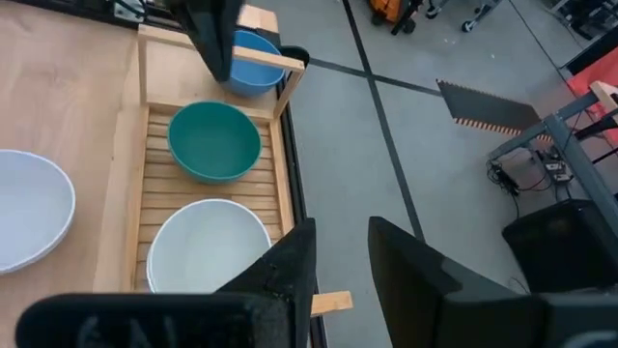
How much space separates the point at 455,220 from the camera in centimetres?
201.8

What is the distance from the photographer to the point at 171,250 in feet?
1.342

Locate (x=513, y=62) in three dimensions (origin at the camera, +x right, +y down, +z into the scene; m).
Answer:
(2.447, -1.368, 3.714)

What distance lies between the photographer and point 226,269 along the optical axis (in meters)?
0.438

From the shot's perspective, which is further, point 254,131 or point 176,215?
point 254,131

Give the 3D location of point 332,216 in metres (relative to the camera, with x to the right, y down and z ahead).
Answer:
(0.118, 0.211, 1.644)

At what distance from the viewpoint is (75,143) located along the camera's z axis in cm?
47.9

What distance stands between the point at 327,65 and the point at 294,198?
73.72 inches

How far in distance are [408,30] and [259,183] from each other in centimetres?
294.1

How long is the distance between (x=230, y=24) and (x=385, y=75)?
95.15 inches

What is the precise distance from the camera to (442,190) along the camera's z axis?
210.4 centimetres

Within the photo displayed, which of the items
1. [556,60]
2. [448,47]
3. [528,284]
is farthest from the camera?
[556,60]

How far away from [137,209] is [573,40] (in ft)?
23.044

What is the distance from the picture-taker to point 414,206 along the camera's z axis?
1927 mm

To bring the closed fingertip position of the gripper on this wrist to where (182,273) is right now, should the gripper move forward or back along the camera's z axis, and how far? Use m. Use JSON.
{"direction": "forward", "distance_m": 0.305}

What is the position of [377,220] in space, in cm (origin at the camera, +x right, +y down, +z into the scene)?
(2.2, 1.4, 10.1)

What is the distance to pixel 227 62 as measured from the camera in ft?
0.886

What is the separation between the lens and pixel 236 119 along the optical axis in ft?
1.820

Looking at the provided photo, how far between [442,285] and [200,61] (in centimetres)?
70.2

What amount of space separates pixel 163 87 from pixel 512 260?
2.324m

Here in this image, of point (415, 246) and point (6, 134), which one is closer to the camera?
point (415, 246)

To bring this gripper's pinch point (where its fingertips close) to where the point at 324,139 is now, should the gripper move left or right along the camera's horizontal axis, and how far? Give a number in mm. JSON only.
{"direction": "right", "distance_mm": 79}

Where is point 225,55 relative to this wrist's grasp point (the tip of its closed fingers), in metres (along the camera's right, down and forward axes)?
(-0.083, -0.122, 0.157)

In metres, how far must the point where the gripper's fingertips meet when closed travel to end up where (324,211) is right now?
1.542

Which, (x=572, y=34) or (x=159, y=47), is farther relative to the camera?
(x=572, y=34)

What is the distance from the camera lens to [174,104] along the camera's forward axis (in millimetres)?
552

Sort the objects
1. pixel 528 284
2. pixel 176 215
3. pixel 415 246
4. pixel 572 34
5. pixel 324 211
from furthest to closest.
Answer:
1. pixel 572 34
2. pixel 528 284
3. pixel 324 211
4. pixel 176 215
5. pixel 415 246
